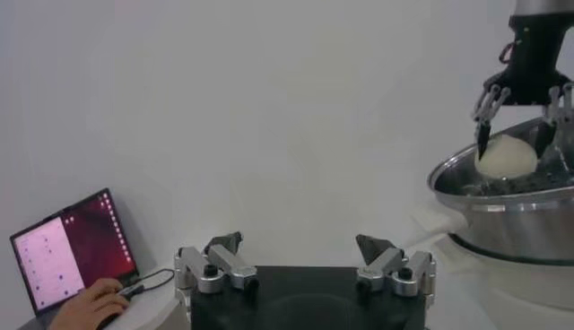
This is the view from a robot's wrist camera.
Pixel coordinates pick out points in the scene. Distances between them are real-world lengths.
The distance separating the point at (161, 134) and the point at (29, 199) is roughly 510 mm.
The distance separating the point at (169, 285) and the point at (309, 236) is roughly 345 mm.
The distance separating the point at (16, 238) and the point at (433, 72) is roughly 1230 mm.
